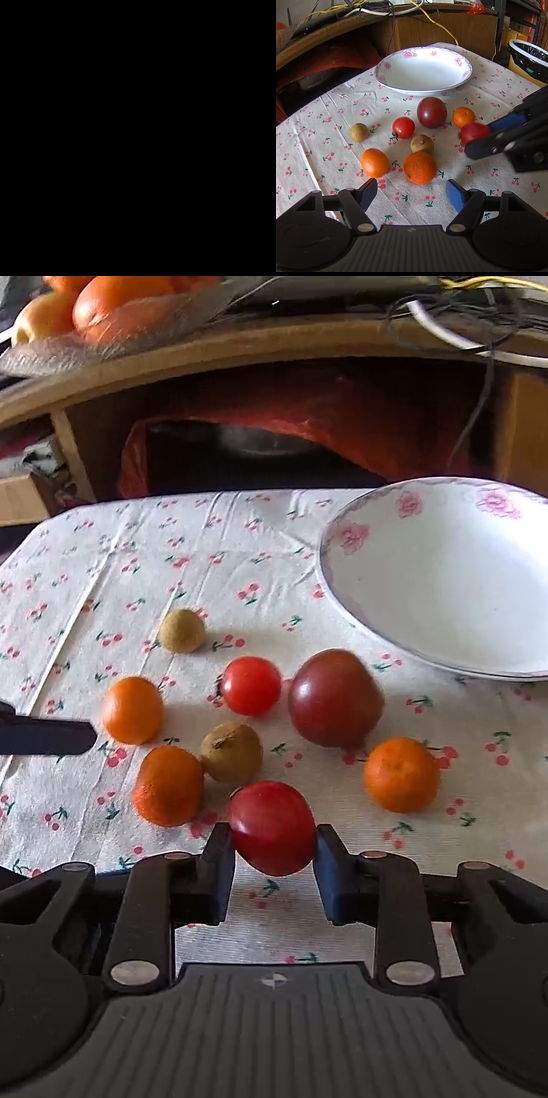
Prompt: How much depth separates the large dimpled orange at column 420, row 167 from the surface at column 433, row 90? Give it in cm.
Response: 6.6

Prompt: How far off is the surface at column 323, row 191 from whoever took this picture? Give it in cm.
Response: 15.7

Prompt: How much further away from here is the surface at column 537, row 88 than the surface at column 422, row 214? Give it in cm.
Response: 10.7

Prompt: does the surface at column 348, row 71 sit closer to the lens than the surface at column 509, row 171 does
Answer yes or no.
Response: No

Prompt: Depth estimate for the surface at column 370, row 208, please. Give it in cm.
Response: 14.5

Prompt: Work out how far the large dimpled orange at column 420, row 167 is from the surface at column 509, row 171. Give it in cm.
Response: 11.3

